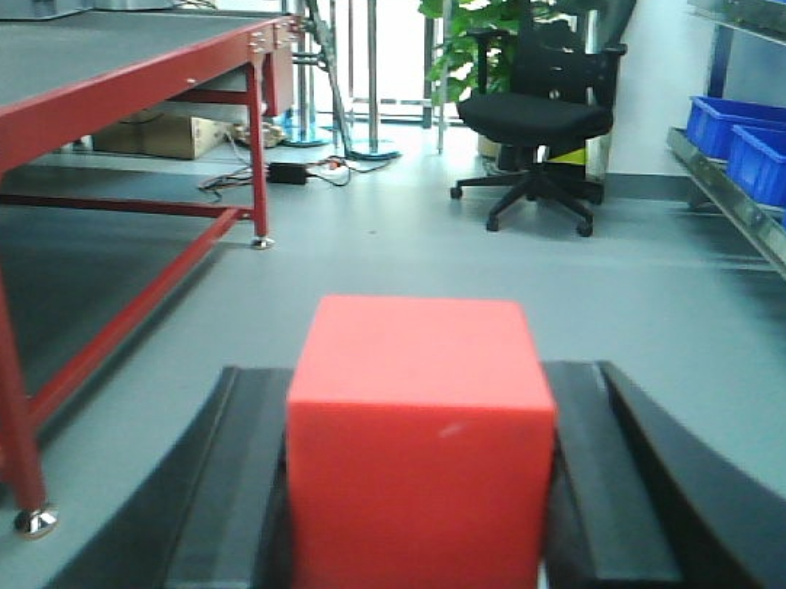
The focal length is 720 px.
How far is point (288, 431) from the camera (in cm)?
8.5
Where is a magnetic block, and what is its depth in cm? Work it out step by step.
Pixel: (423, 410)
Edges: (288, 442), (552, 442)
Apparent size = 552 - 288 = 264 px
Real size ~ 3.1 cm
Depth = focal length * real size / apparent size = 720 * 3.1 / 264 = 8.5 cm
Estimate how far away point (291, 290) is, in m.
2.26
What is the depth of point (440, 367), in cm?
8.9
